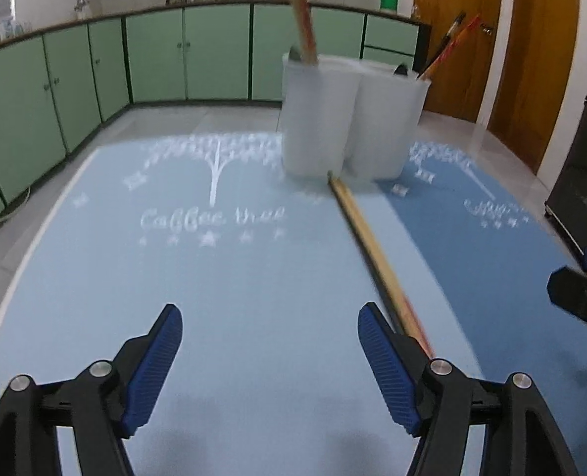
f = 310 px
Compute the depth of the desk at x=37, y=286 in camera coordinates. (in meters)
0.176 meters.
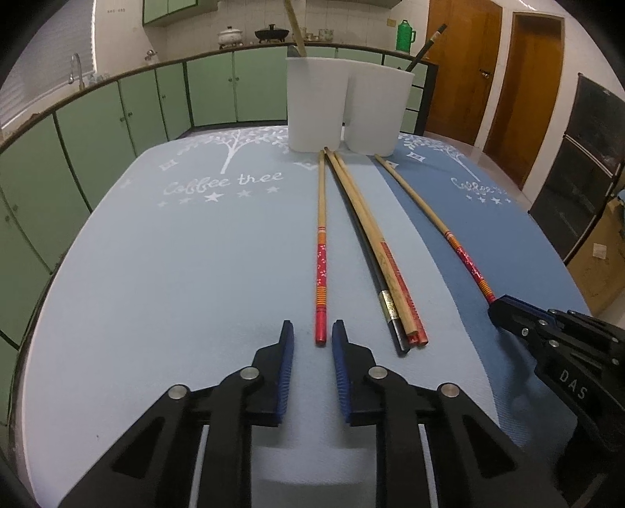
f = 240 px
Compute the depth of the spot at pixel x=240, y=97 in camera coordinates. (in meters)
1.614 meters.
